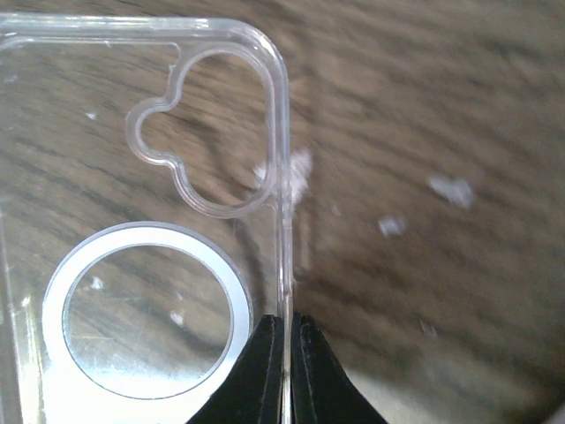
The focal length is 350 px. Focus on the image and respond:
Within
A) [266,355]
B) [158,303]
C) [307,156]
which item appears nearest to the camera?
[266,355]

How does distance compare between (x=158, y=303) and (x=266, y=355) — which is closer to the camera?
(x=266, y=355)

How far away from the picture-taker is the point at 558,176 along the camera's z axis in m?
0.076

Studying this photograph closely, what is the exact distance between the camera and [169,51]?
0.326 ft

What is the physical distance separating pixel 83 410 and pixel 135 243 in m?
0.075

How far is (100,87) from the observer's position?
10.8 centimetres

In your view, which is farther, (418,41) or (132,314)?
(132,314)

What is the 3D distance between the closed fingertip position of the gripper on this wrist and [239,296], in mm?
19

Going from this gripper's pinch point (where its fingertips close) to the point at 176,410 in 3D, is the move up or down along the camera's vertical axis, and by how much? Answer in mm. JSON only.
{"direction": "down", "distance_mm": 34}

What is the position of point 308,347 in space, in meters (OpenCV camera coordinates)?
(0.006, 0.029, 0.073)

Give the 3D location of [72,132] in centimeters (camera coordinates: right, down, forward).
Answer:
(-6.9, -2.6, 11.4)

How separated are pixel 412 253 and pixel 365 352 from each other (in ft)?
0.103

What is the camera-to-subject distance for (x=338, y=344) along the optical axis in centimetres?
9.8

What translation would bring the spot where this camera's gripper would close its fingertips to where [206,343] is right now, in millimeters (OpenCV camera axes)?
(-26, 8, 15)

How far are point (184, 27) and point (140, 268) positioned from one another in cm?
7.5

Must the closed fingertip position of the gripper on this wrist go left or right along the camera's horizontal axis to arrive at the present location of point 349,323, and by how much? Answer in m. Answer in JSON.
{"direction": "right", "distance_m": 0.017}

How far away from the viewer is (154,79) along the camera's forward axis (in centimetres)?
10.2

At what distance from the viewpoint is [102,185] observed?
11.3 centimetres

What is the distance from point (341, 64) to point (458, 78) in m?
0.028

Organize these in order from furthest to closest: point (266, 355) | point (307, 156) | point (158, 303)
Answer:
1. point (158, 303)
2. point (307, 156)
3. point (266, 355)

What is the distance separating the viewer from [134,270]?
4.49 inches

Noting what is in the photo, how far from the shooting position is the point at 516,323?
3.29 inches

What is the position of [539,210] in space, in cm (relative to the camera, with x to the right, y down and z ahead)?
(6.0, 0.0, 7.8)

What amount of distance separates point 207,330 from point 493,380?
0.266 ft

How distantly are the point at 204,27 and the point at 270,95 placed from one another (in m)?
0.027

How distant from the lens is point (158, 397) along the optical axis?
0.392 ft

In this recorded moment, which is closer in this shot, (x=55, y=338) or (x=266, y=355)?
(x=266, y=355)
